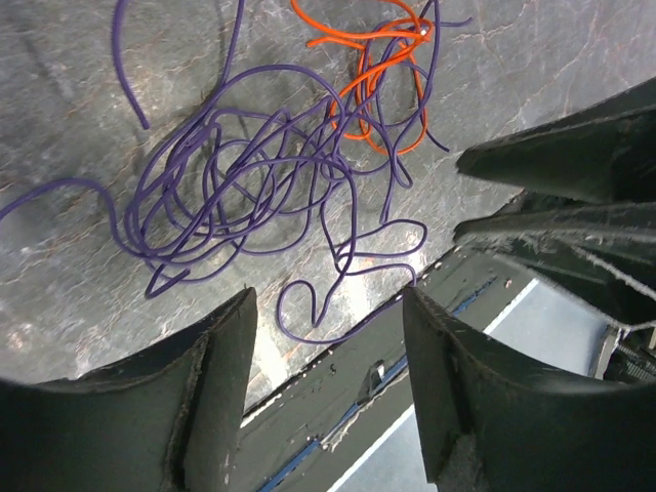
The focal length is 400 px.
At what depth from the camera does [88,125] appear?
0.133 metres

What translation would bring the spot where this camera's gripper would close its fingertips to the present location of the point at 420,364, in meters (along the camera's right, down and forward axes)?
(0.028, 0.015, -0.032)

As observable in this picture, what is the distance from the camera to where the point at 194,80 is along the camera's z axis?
5.89 inches

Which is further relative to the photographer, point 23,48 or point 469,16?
point 469,16

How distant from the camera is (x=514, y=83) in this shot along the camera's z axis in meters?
0.288

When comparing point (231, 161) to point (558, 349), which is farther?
point (558, 349)

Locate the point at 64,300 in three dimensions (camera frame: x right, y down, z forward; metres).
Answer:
(-0.098, 0.020, 0.145)

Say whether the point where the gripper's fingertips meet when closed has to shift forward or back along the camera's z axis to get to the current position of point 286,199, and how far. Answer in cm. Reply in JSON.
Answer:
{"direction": "forward", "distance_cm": 3.5}

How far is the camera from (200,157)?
16.0 cm

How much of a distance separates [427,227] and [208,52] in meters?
0.178

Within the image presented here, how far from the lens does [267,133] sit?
175 mm

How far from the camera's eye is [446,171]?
0.270 m

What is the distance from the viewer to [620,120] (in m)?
0.142

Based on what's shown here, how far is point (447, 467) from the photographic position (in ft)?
0.299

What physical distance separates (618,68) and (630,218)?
38.0 cm

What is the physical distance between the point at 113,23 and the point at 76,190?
0.056 metres

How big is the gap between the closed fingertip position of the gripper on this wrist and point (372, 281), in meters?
0.109

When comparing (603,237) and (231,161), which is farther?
(231,161)

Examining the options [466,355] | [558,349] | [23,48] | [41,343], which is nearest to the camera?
[466,355]

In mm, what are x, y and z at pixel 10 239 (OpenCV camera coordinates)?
(-105, -3, 129)

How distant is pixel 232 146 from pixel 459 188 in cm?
17.7

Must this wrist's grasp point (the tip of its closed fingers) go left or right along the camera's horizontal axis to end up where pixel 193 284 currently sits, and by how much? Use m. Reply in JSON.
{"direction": "left", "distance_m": 0.060}

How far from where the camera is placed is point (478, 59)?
25.4 cm

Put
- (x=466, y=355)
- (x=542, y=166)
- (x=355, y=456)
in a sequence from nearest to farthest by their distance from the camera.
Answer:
(x=466, y=355), (x=542, y=166), (x=355, y=456)

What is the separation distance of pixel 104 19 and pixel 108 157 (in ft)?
0.142

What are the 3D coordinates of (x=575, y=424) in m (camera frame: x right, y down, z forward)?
(0.029, 0.022, 0.048)

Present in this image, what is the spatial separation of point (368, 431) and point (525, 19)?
315 mm
